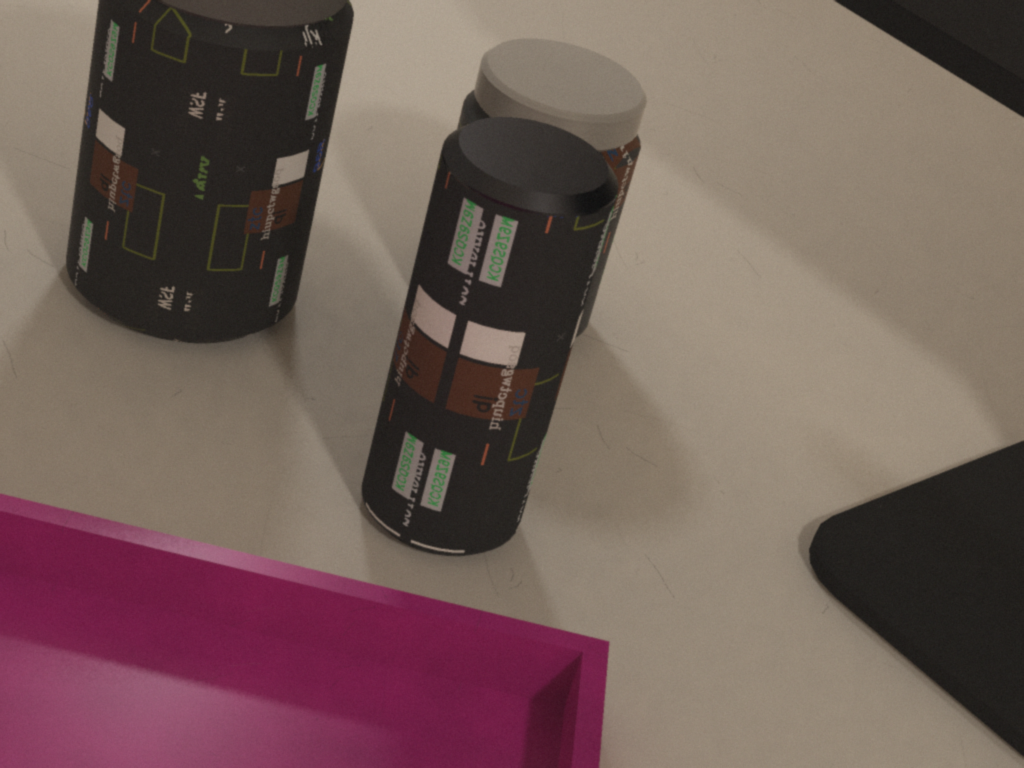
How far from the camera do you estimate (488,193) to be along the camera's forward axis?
22.47 inches

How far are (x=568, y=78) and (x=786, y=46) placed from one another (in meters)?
0.369

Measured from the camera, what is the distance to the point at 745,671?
2.069 feet

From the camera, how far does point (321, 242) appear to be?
2.577 ft

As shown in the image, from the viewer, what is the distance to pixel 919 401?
79.1cm

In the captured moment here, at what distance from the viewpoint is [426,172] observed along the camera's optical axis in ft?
2.798

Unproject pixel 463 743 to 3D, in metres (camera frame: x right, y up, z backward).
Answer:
(-0.014, -0.101, -0.571)

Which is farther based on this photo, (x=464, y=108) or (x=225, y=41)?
(x=464, y=108)

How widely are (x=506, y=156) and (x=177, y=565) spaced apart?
0.494 ft

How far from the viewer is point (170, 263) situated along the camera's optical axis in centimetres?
68.3

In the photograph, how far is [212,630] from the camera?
0.586 meters

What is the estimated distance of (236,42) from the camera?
0.640 meters

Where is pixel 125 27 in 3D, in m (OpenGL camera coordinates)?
(-0.124, 0.114, -0.648)

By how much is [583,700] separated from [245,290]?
0.693ft

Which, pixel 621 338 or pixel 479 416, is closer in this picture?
pixel 479 416

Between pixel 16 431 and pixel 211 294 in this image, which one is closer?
pixel 16 431

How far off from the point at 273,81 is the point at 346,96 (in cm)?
24.5
